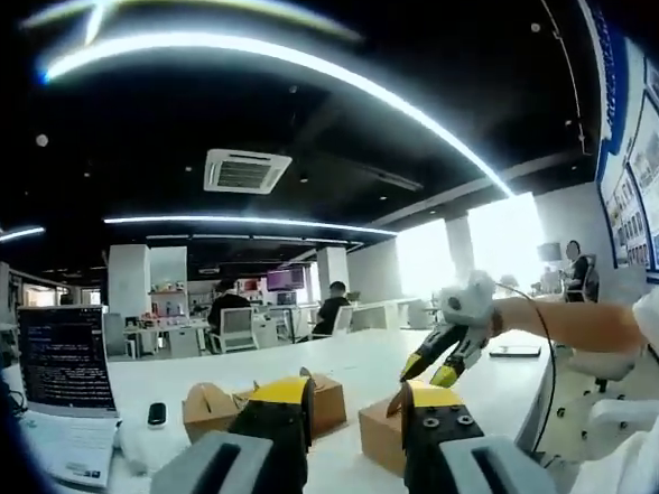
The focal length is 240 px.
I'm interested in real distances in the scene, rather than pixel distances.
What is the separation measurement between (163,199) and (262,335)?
257.2cm

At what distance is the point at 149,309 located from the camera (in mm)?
2949

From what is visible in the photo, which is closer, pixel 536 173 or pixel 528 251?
pixel 536 173

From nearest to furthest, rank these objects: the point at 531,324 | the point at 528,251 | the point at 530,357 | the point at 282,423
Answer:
the point at 282,423
the point at 531,324
the point at 530,357
the point at 528,251

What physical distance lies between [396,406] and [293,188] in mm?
3535

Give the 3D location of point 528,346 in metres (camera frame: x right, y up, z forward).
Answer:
(0.617, -0.295, 0.491)

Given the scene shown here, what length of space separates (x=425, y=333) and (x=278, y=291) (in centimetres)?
273.3

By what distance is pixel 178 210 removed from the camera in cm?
332.5

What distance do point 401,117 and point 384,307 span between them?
3.339 metres

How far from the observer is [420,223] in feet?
16.490

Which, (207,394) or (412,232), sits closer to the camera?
(207,394)

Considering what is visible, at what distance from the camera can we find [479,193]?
3.795 meters

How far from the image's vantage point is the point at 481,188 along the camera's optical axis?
3513 millimetres

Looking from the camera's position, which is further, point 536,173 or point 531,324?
point 536,173

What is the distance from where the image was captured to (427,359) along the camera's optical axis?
299 mm

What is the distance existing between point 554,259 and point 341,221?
14.133 ft

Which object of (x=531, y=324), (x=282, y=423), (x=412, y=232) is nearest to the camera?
(x=282, y=423)

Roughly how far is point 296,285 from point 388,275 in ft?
8.770

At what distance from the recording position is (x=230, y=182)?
8.612ft

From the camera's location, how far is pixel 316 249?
5853mm

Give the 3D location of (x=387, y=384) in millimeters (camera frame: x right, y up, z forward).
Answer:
(144, -353, 522)

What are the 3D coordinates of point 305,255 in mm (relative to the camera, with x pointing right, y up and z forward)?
(-589, -216, 5782)

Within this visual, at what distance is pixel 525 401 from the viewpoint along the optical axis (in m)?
0.248
